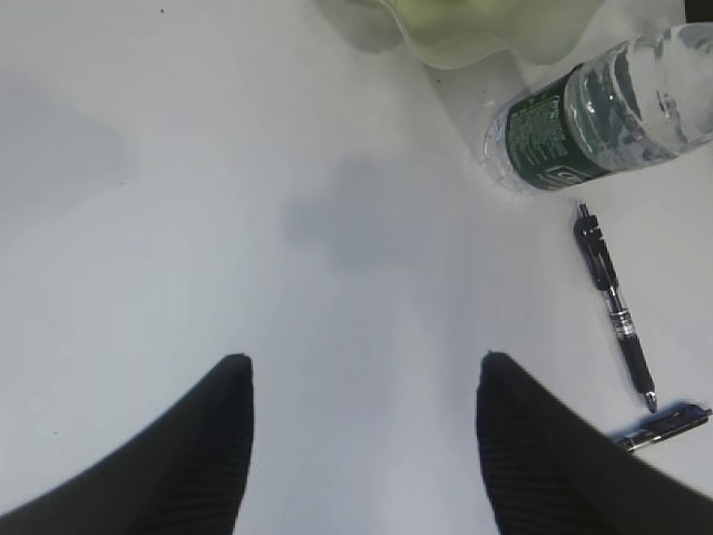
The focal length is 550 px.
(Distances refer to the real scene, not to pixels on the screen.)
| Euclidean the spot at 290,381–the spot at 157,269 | 4 in |
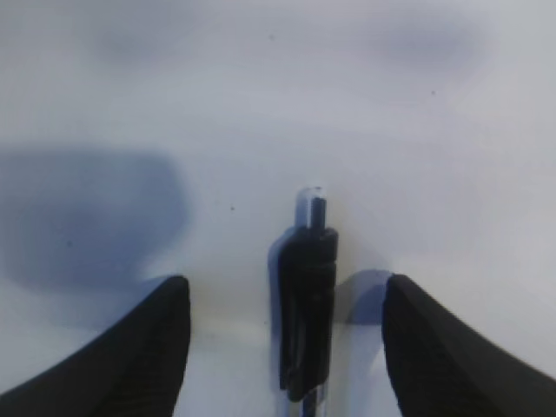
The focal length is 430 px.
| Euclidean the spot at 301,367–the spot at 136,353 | 2 in |
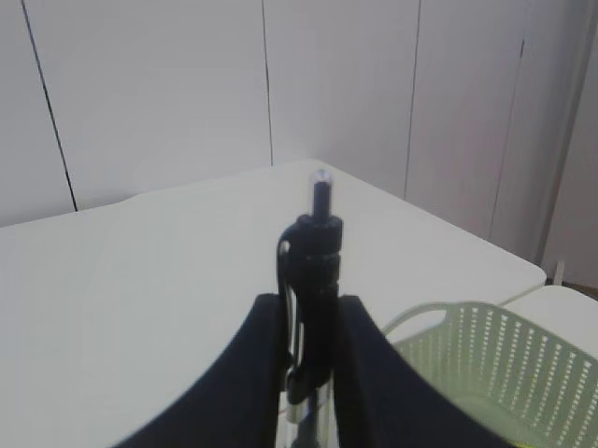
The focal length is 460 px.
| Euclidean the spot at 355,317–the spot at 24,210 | 32 in |
